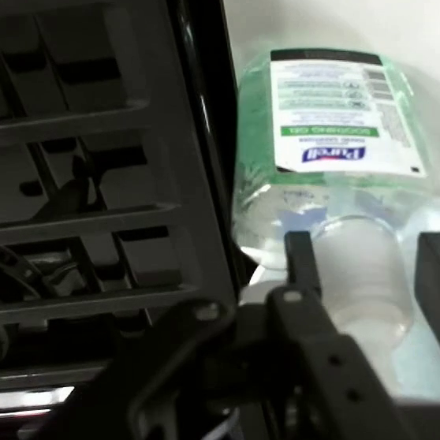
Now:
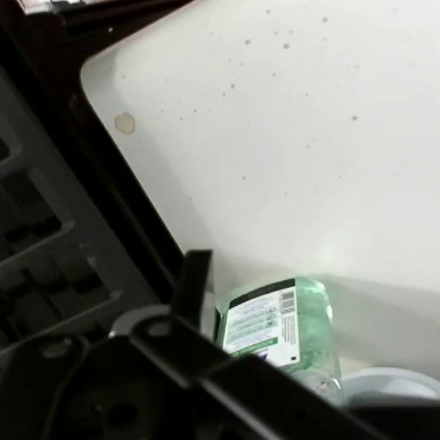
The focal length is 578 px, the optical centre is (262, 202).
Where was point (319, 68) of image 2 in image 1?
out of view
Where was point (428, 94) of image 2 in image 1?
out of view
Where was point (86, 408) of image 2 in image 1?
on the gripper
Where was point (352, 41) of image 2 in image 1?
out of view
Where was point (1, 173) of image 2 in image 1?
out of view
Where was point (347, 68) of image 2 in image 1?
out of view
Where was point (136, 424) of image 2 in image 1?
on the gripper
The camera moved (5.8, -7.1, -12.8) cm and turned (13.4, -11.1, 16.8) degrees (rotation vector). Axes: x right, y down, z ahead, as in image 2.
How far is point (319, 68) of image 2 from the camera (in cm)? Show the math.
Match in image 1: out of view, so can't triangulate
Depth by eye ≈ 32.9 cm
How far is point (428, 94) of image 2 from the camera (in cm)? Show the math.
Match in image 1: out of view, so can't triangulate
Depth by eye ≈ 33.2 cm
